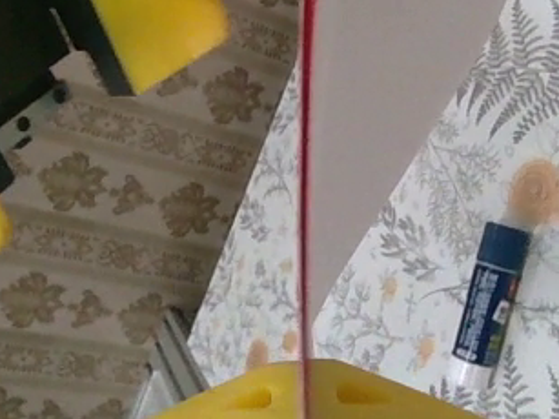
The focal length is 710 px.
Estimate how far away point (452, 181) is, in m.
0.50
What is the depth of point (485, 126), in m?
0.48
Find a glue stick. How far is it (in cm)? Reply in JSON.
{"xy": [494, 297], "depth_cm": 41.3}
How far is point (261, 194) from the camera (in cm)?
72.4
